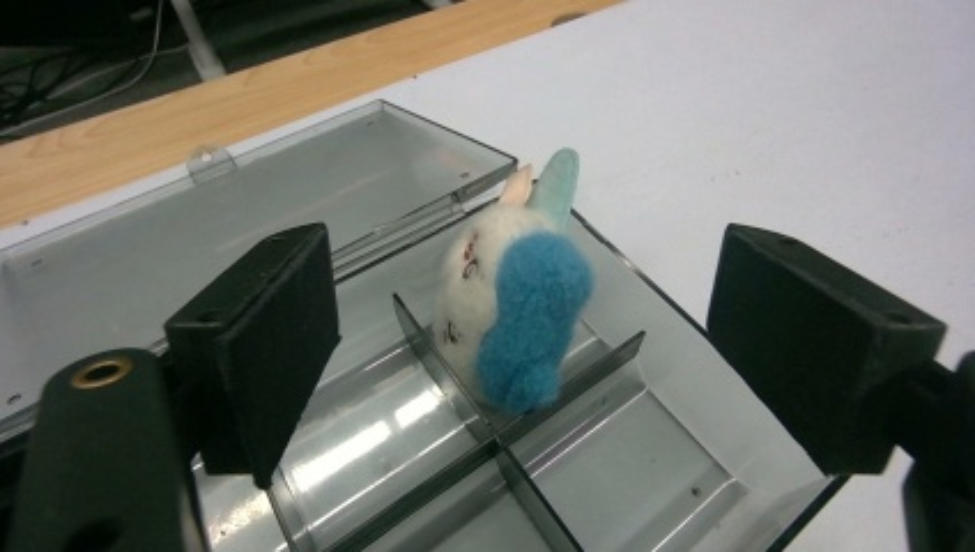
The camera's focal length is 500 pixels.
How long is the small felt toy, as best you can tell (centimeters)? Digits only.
8.4
